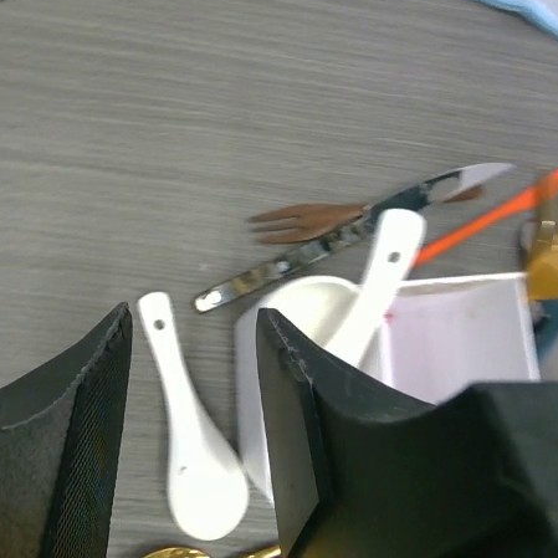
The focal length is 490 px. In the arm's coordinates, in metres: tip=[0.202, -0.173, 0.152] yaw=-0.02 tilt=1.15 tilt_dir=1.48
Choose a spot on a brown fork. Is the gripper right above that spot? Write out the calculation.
Brown fork: at (298, 223)
Where the gripper would land: (167, 356)
Gap right in the picture ≈ 0.081 m
Gap up in the picture ≈ 0.083 m
Picture right, in the arm's axes = (cos(yaw), sin(yaw)) = (cos(-0.02), sin(-0.02)) = (1.000, -0.020)
Picture up, in the arm's axes = (-sin(yaw), cos(yaw)) = (0.020, 1.000)
Move = gap right × picture right + gap up × picture up = 0.081 × (1.000, -0.020) + 0.083 × (0.020, 1.000) = (0.083, 0.081) m
Target = tip + move = (0.202, -0.173) + (0.083, 0.081) = (0.285, -0.092) m
Length of the move = √(0.083² + 0.081²) = 0.116 m
Lined up (within 0.02 m)? 0.116 ≥ 0.02, so no
